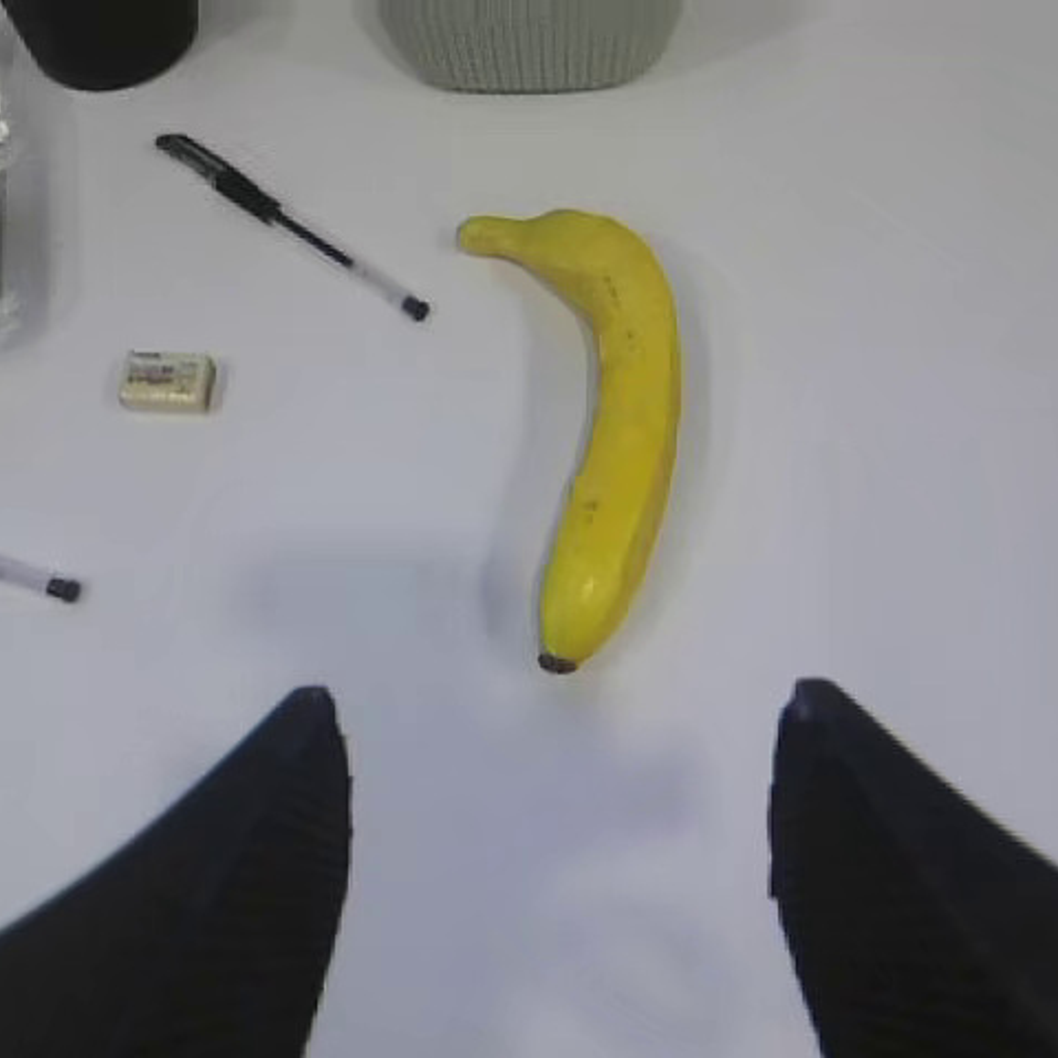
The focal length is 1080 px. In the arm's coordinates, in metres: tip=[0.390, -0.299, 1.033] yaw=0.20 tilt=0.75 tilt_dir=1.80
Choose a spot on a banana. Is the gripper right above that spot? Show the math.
Banana: at (585, 254)
Spot straight below the gripper: (556, 807)
Offset right in the picture ≈ 0.013 m
Offset up in the picture ≈ 0.205 m
Picture right, in the arm's axes = (cos(yaw), sin(yaw)) = (cos(0.20), sin(0.20)) = (0.980, 0.199)
Picture up, in the arm's axes = (-sin(yaw), cos(yaw)) = (-0.199, 0.980)
Move = offset right × picture right + offset up × picture up = 0.013 × (0.980, 0.199) + 0.205 × (-0.199, 0.980) = (-0.028, 0.203) m
Goal = tip + move = (0.390, -0.299) + (-0.028, 0.203) = (0.362, -0.096) m
Length of the move = √((-0.028)² + 0.203²) = 0.205 m
Lined up (within 0.02 m)? 0.205 ≥ 0.02, so no
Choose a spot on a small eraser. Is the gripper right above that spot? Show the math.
Small eraser: at (157, 380)
Spot straight below the gripper: (556, 807)
Offset right in the picture ≈ -0.155 m
Offset up in the picture ≈ 0.163 m
Picture right, in the arm's axes = (cos(yaw), sin(yaw)) = (cos(0.20), sin(0.20)) = (0.980, 0.199)
Picture up, in the arm's axes = (-sin(yaw), cos(yaw)) = (-0.199, 0.980)
Move = offset right × picture right + offset up × picture up = -0.155 × (0.980, 0.199) + 0.163 × (-0.199, 0.980) = (-0.184, 0.129) m
Goal = tip + move = (0.390, -0.299) + (-0.184, 0.129) = (0.206, -0.170) m
Length of the move = √((-0.184)² + 0.129²) = 0.225 m
Lined up (within 0.02 m)? 0.225 ≥ 0.02, so no
